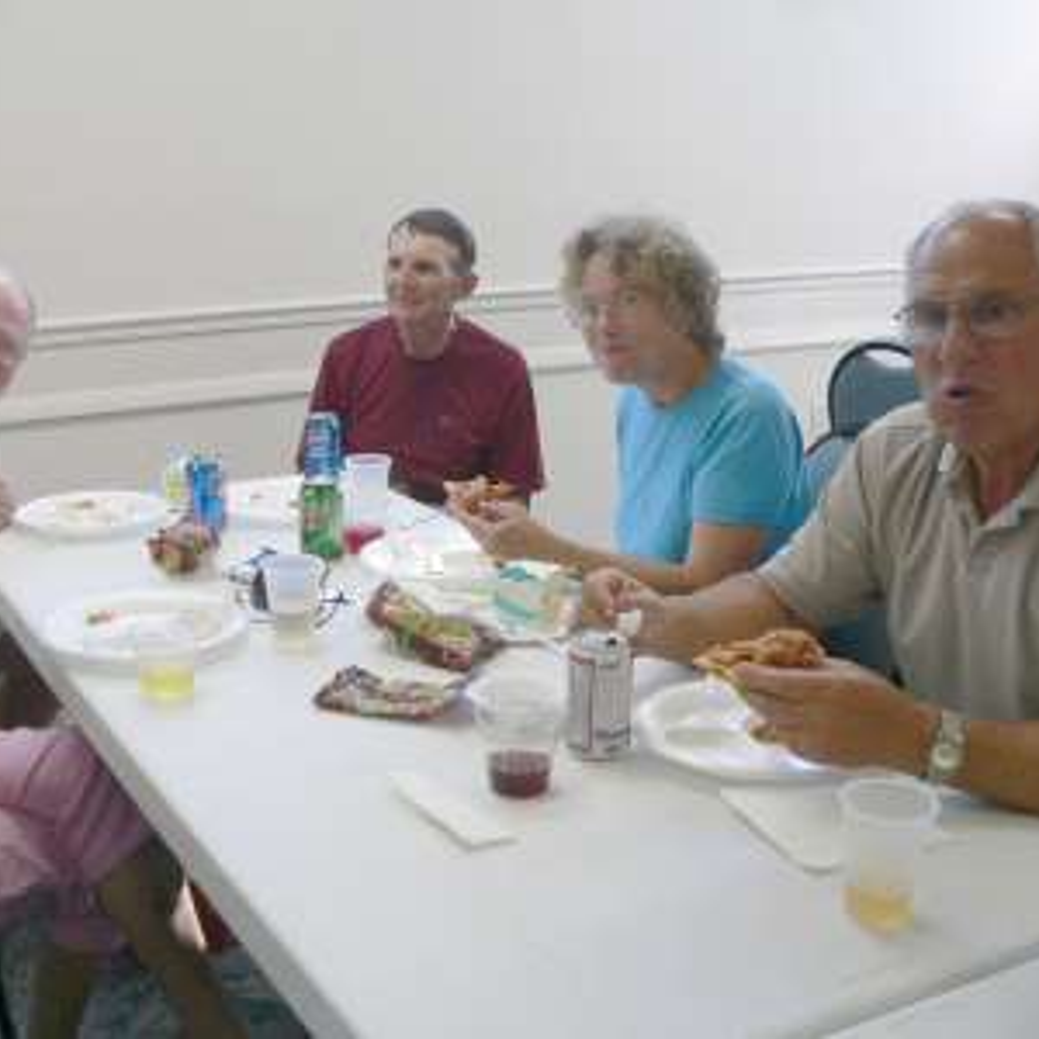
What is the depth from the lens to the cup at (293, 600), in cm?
189.6
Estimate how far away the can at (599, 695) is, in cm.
155.2
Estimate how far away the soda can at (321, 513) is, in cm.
232.7
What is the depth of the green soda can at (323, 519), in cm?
232.7
